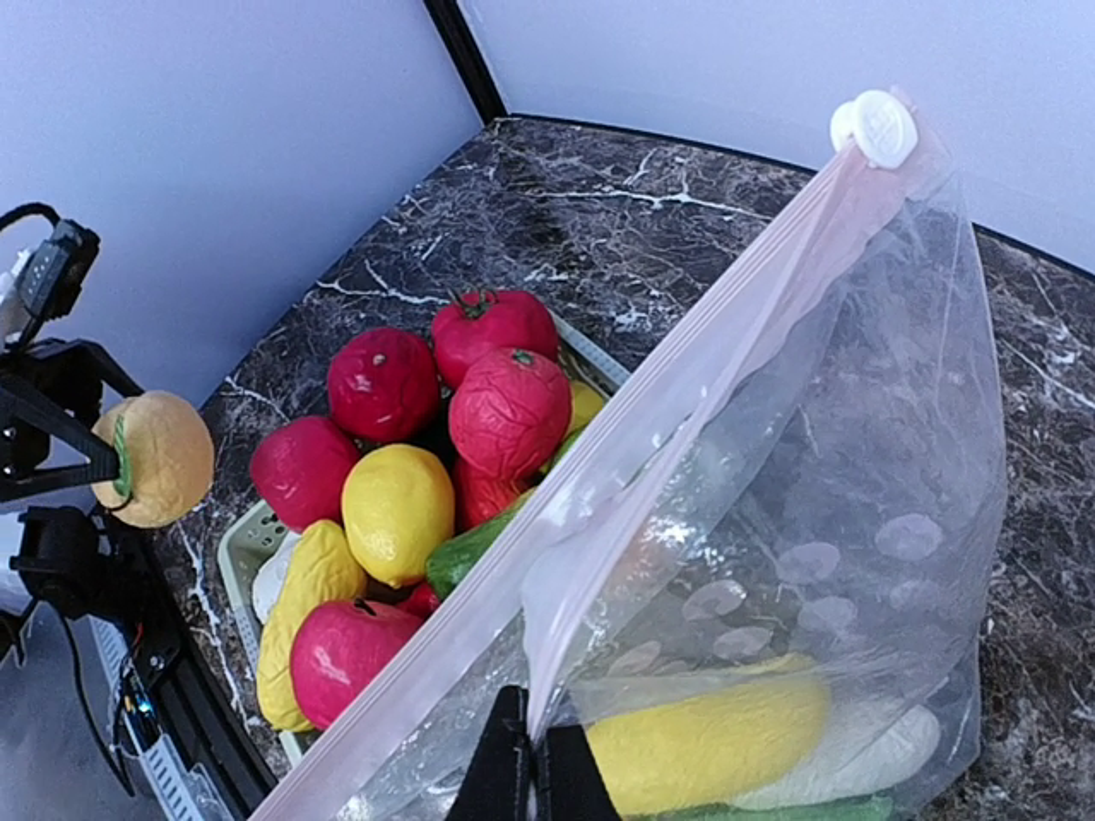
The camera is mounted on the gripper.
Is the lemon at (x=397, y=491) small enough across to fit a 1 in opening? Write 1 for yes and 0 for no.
0
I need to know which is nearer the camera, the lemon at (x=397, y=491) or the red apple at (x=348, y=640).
It's the red apple.
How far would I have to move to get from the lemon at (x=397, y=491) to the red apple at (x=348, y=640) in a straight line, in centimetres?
roughly 9 cm
